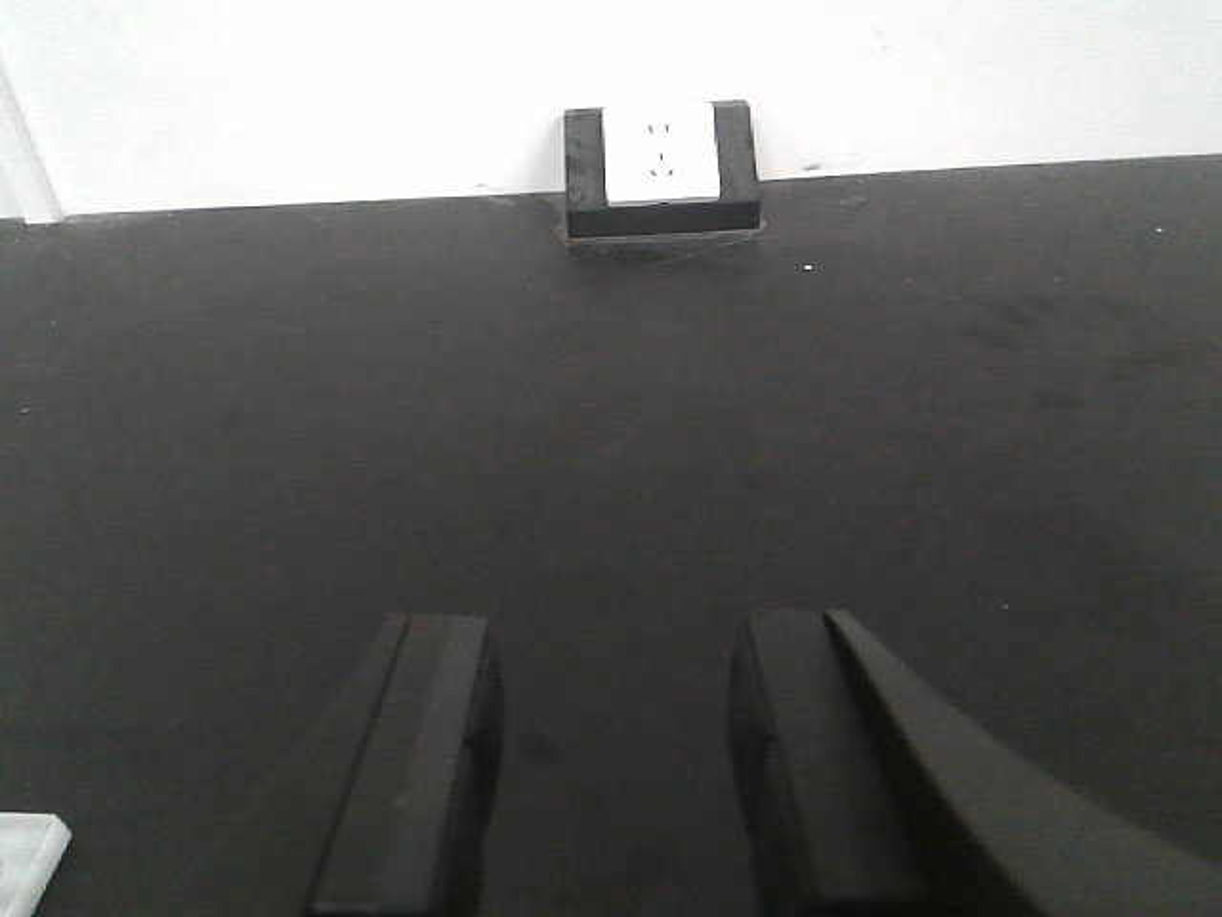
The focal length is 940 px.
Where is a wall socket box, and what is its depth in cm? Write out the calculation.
Location: (652, 170)
Edge pixels: (566, 175), (753, 163)
Size in the image = √((753 − 566)² + (175 − 163)²) = 187 px
Real size ≈ 14.4 cm
Distance from the camera = focal length × real size / size in the image = 940 × 14.4 / 187 = 72.4 cm
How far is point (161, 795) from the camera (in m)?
0.37
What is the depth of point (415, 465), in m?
0.52
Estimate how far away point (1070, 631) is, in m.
0.41
